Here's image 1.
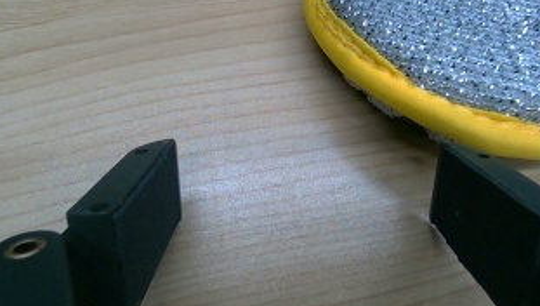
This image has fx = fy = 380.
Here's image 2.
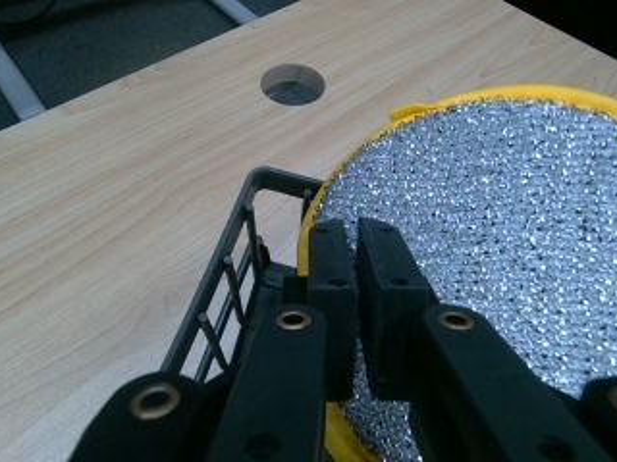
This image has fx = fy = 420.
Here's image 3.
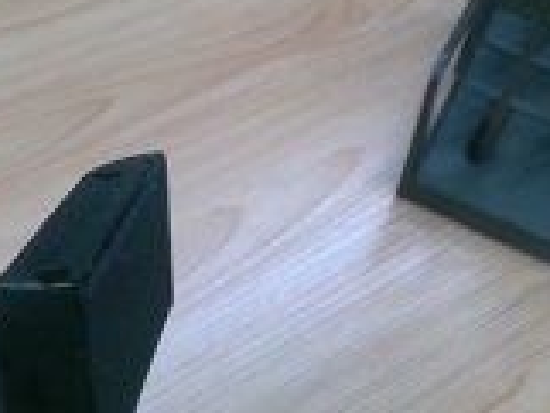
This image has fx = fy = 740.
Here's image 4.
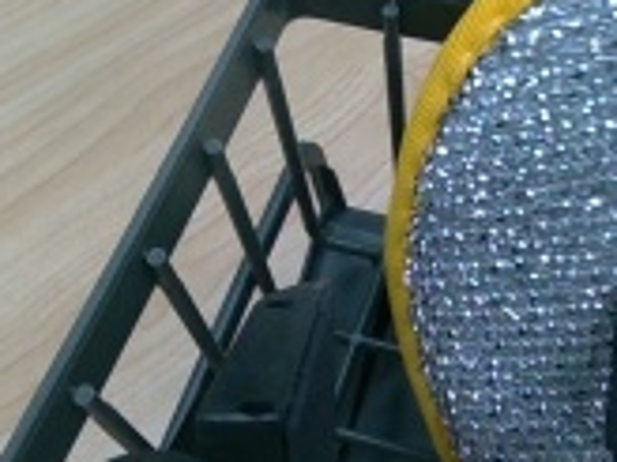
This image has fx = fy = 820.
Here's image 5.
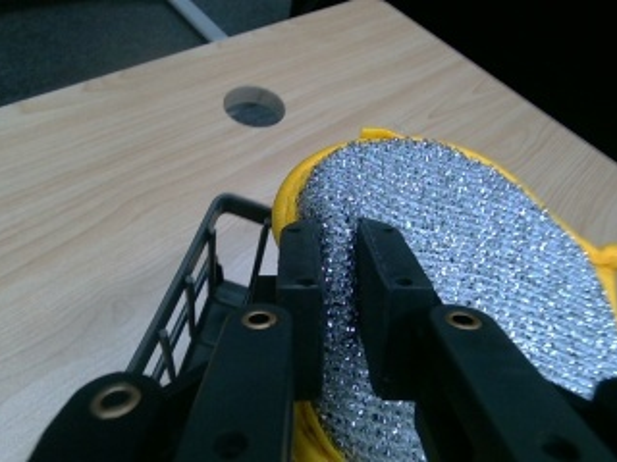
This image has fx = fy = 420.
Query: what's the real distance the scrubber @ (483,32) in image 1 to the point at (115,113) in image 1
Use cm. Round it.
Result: 11
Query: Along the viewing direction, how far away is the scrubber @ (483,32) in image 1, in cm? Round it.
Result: 11
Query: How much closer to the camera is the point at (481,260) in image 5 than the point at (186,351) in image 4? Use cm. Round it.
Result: 10
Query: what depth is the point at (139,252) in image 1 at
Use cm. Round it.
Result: 7
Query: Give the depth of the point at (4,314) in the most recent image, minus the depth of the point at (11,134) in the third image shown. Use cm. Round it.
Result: -6
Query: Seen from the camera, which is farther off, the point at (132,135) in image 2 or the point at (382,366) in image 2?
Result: point at (132,135) in image 2
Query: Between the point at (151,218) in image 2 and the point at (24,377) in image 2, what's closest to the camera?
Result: point at (24,377) in image 2
